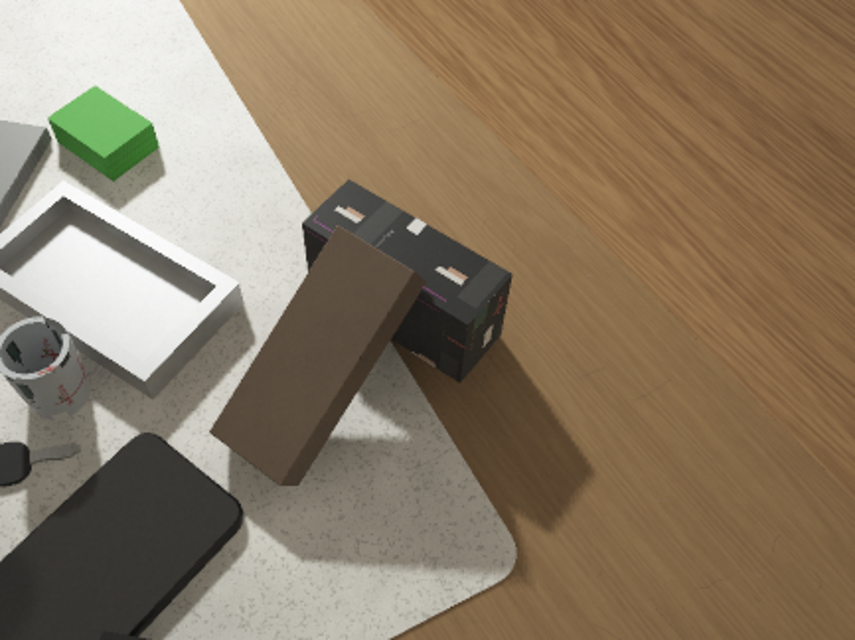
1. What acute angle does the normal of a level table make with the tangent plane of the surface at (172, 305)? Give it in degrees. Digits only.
90
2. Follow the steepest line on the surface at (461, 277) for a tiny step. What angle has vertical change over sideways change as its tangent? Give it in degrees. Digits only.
0
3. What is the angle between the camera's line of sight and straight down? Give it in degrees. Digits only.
35
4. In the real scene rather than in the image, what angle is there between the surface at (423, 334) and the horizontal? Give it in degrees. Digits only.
90
